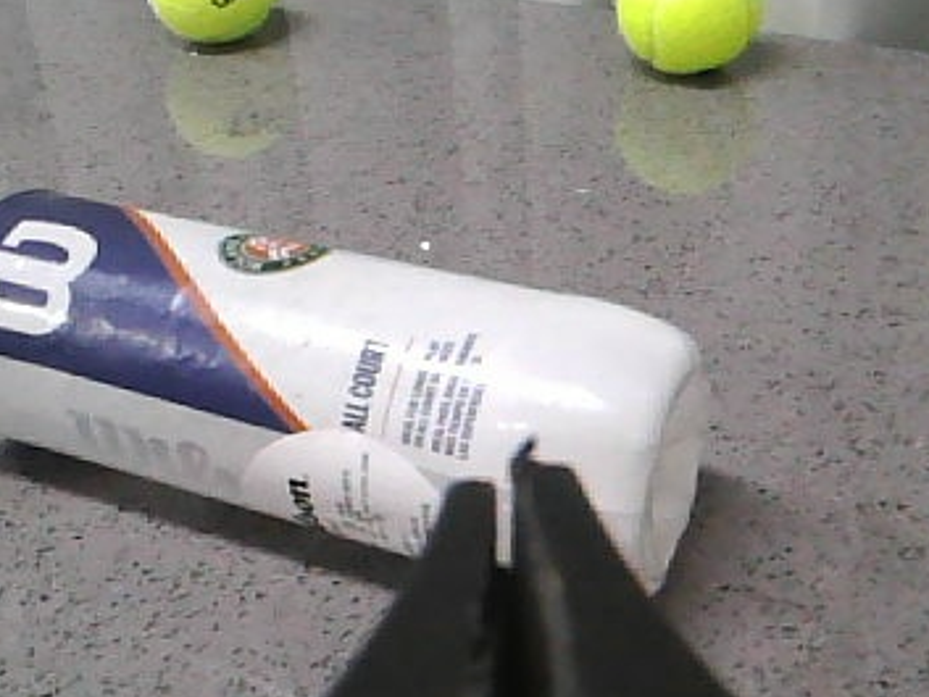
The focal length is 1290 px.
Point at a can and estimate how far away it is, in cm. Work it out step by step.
Pixel: (290, 377)
Edges: (281, 515), (334, 247)
Size in pixels = √((334 - 281)² + (515 - 247)²) = 273 px
True size ≈ 7.0 cm
Distance from the camera = focal length × true size / size in pixels = 1290 × 7.0 / 273 = 33.1 cm
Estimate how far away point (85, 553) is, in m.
0.354
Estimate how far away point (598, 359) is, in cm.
29.8
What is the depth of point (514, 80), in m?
0.629
